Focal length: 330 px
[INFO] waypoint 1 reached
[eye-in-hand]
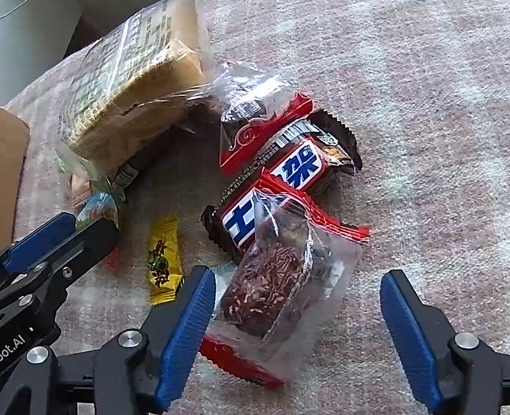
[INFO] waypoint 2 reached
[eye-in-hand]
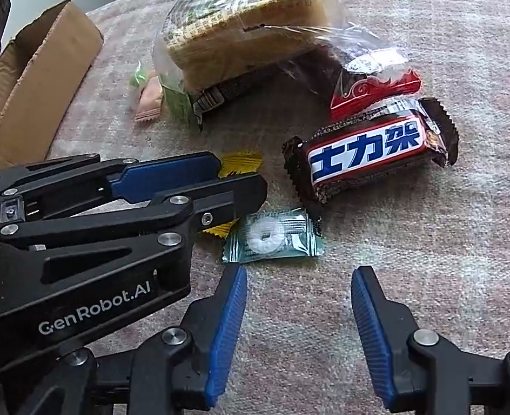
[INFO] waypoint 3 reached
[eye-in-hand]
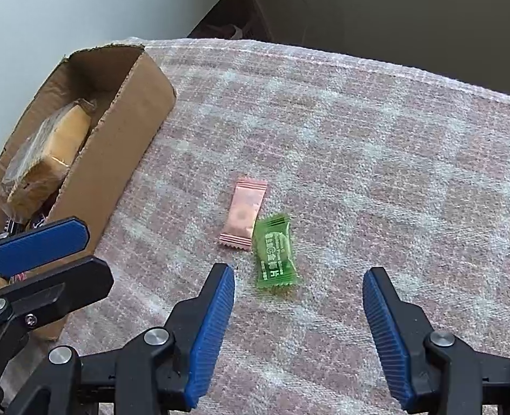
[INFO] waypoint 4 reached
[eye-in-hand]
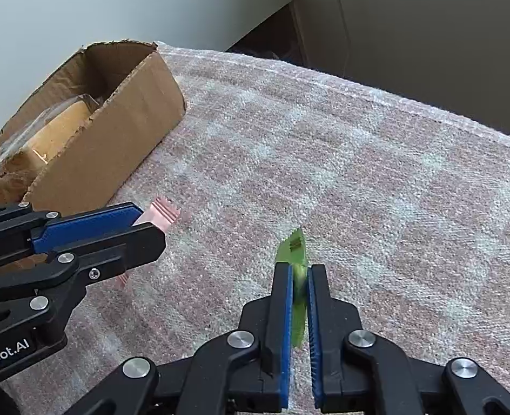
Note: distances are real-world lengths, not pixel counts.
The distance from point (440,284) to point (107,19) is 47.8 centimetres.
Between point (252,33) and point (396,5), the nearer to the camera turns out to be point (396,5).
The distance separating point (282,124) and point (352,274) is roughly 11.6 centimetres.
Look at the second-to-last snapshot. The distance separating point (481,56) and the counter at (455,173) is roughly 51.8 centimetres.
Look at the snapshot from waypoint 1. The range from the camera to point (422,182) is 13.1 centimetres.
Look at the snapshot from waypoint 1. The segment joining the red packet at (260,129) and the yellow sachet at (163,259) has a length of 8.1 centimetres.
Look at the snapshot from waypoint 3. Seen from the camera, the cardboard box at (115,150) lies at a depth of 24.4 centimetres.
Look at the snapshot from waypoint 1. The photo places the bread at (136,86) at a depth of 13.1 centimetres.
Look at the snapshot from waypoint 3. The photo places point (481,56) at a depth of 49.0 centimetres.
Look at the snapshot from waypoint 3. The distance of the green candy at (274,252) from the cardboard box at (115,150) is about 14.8 centimetres.
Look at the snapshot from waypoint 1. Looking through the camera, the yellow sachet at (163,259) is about 16.5 centimetres away.
